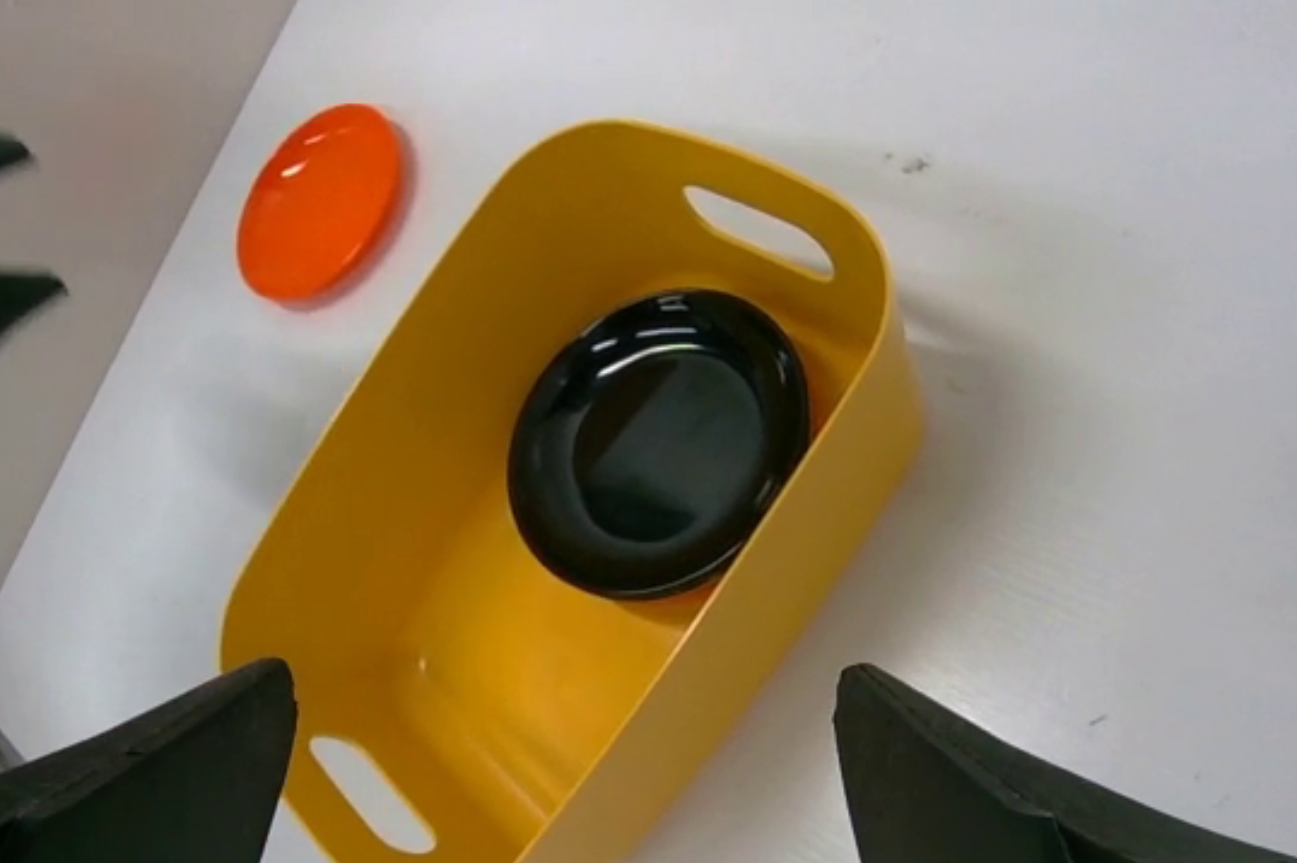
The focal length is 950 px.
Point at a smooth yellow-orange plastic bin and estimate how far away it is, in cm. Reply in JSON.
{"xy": [536, 712], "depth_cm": 47.2}
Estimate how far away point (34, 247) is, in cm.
69.6
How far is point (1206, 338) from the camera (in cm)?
36.5
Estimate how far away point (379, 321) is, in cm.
61.2
